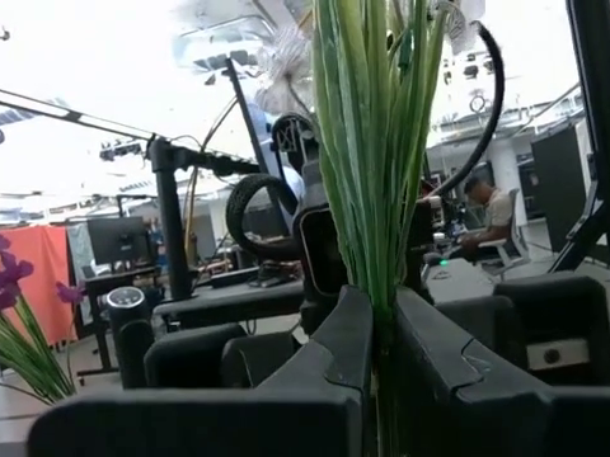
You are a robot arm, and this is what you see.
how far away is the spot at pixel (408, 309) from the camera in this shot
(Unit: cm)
about 8.8 cm

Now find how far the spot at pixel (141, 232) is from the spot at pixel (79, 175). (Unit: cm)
about 134.9 cm

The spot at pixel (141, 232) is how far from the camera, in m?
about 4.047 m

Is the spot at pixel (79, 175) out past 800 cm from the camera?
no

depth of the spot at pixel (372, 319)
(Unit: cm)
about 8.7 cm

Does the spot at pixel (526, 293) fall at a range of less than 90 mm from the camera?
no

